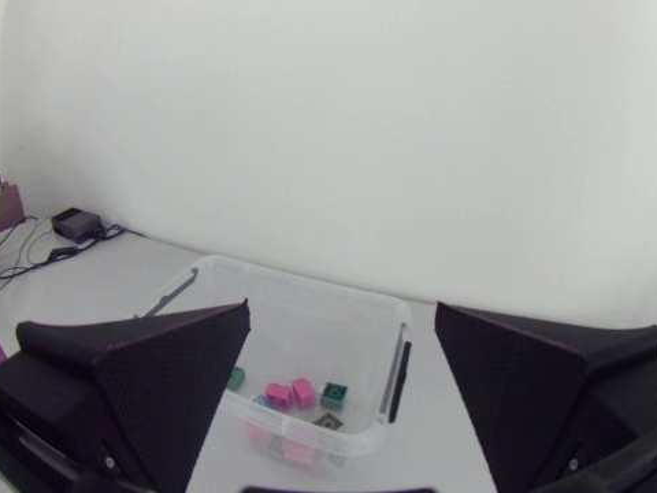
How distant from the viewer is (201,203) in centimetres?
68.8

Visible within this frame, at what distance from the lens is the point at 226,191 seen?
650 millimetres

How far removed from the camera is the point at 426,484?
28.4 centimetres

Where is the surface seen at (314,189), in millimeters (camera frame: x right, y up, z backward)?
(-28, 107, -584)

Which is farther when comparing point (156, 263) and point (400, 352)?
point (156, 263)

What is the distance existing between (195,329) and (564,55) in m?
0.594

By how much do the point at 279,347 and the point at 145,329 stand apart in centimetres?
46.5

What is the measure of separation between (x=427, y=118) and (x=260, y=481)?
57.7 centimetres

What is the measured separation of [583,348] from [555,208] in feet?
1.820

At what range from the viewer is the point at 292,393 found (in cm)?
39.5

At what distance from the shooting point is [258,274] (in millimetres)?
384

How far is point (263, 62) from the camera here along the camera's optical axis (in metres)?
0.498

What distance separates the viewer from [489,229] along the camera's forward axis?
0.511 m

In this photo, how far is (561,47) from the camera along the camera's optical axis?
0.323 meters

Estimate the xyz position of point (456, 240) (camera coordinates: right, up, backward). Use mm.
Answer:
(235, 10, -541)

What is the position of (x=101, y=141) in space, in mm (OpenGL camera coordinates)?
(-692, 303, -720)

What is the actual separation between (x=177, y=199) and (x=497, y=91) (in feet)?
2.400

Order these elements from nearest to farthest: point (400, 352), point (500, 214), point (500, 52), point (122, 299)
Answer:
point (400, 352)
point (500, 52)
point (500, 214)
point (122, 299)

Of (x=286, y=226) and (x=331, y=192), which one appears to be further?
(x=286, y=226)

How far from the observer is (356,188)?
55.7 cm

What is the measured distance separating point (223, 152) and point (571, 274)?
767 millimetres

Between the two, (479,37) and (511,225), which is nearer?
(479,37)

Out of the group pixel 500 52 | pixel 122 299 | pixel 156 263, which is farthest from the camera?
pixel 156 263
